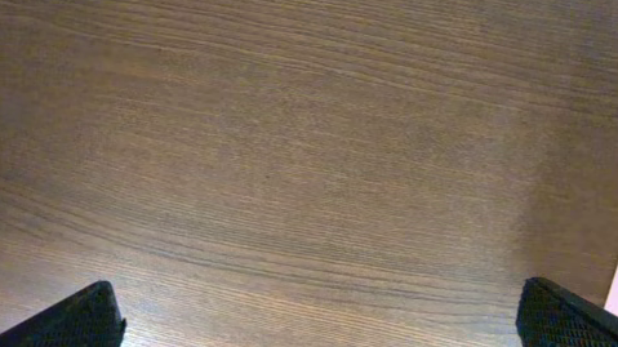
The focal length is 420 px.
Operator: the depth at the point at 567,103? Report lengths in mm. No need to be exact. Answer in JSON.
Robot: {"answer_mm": 303}
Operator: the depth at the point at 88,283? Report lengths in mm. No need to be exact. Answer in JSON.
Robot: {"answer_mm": 350}
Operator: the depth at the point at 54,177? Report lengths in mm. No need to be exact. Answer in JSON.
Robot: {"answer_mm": 349}
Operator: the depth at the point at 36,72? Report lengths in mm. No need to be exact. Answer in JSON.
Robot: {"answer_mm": 346}
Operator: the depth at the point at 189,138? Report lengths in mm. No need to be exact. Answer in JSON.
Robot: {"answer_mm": 335}
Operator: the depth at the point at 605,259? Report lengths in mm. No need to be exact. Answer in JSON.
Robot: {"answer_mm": 305}
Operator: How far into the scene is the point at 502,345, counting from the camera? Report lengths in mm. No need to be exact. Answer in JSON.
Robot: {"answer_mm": 317}
